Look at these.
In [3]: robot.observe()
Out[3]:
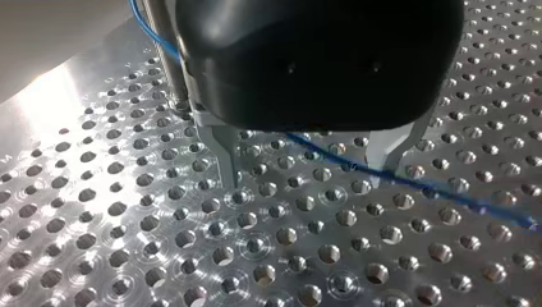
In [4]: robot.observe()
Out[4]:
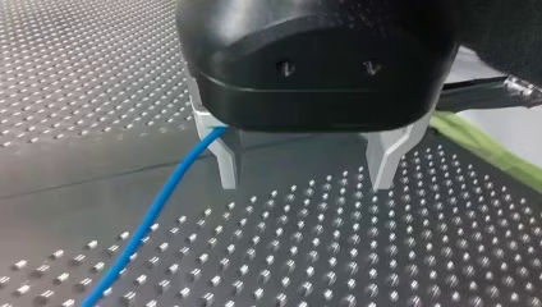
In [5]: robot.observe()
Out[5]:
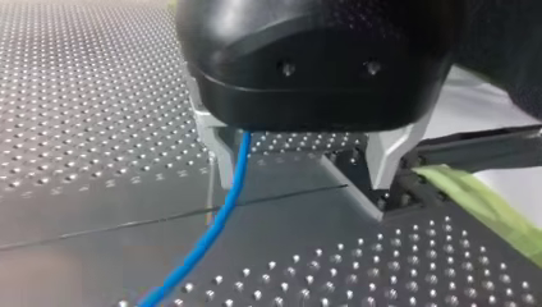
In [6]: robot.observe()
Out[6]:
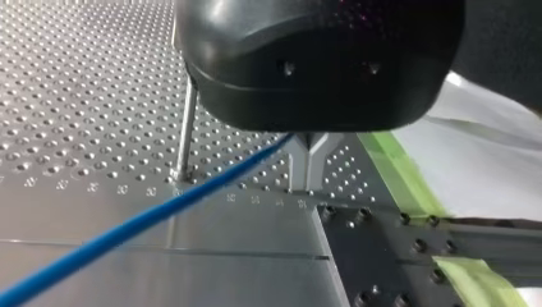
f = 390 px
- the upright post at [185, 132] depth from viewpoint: 0.29 metres.
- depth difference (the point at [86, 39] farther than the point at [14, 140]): 0.18 metres.
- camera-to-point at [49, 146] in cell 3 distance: 0.22 metres.
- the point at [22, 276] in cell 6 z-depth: 0.21 metres.
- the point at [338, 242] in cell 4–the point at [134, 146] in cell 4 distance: 0.20 metres.
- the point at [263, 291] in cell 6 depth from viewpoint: 0.24 metres.
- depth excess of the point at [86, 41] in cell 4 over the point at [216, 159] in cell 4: 0.18 metres.
